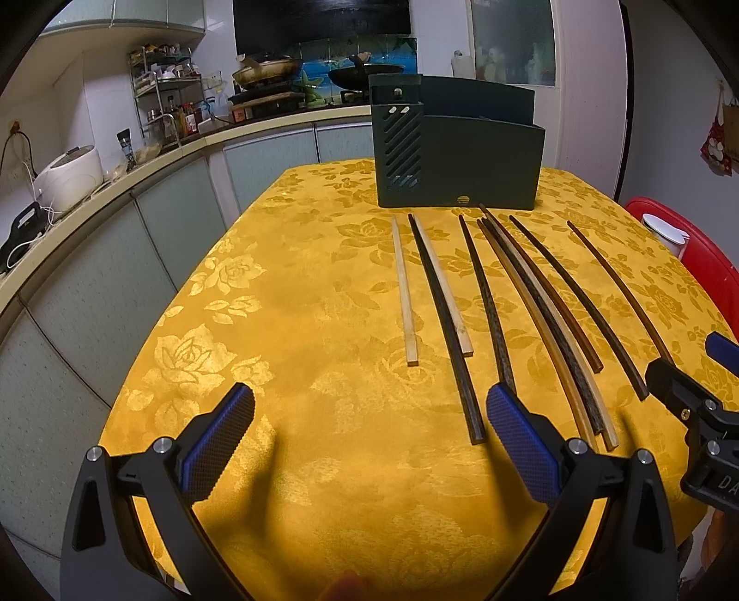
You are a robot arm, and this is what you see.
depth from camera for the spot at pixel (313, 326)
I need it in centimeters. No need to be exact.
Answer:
The camera is 19 cm from the spot at pixel (313, 326).
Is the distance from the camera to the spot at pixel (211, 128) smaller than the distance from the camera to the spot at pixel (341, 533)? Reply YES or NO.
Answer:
NO.
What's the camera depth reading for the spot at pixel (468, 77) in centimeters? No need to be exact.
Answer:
Estimated at 100 cm.
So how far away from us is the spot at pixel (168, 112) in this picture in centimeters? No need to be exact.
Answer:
The spot at pixel (168, 112) sits about 82 cm away.
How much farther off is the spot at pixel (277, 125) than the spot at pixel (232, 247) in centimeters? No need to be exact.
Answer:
That's about 53 cm.
